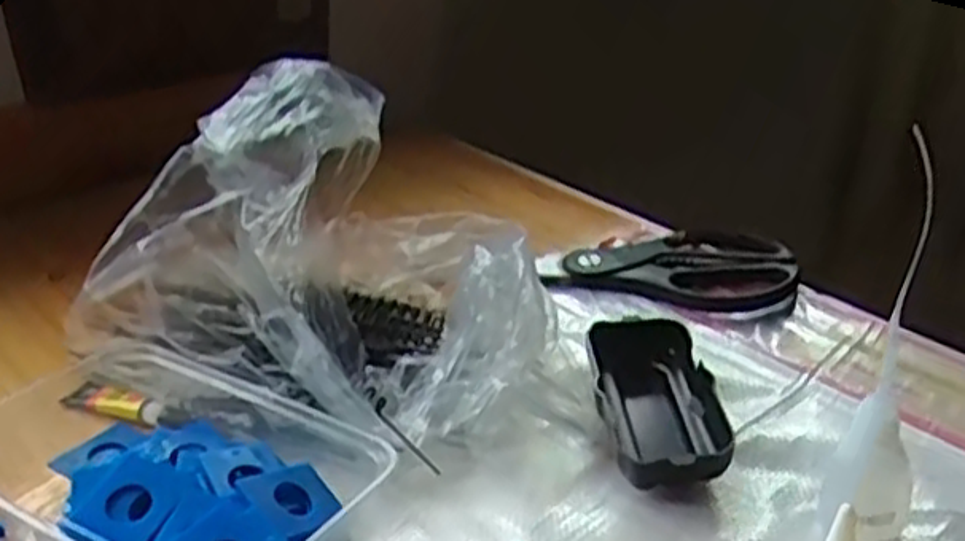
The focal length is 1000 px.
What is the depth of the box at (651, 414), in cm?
47.1
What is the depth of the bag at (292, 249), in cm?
50.3
